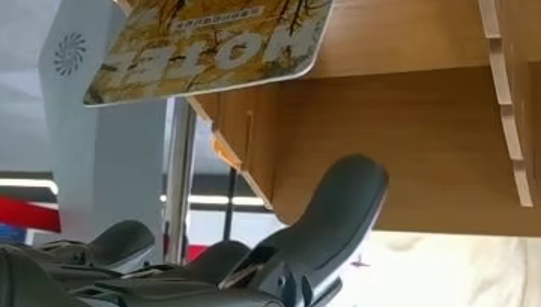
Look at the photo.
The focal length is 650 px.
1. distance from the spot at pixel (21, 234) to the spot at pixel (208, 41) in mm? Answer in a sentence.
The vector from the spot at pixel (21, 234) to the spot at pixel (208, 41) has a length of 1065 mm.
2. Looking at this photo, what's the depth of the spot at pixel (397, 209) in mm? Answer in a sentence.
From the lens, the spot at pixel (397, 209) is about 239 mm away.
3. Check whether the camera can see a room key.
Yes.
